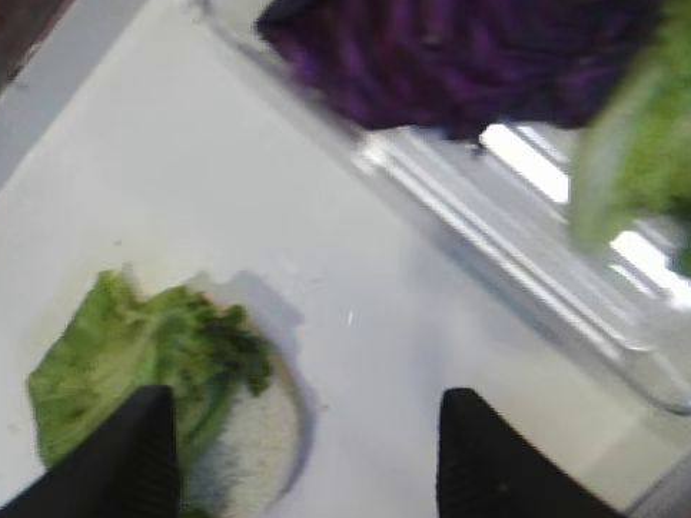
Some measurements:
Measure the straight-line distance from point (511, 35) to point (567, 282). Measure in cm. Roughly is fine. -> 9 centimeters.
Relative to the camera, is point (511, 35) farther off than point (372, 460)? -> No.
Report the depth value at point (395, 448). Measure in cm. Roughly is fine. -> 26 centimeters.
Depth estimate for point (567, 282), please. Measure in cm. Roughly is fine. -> 24 centimeters.
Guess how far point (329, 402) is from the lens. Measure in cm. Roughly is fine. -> 26 centimeters.
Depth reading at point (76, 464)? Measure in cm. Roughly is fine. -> 9 centimeters.
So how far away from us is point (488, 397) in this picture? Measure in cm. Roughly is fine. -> 25 centimeters.
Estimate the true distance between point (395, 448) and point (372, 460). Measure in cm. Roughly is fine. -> 1 centimeter.
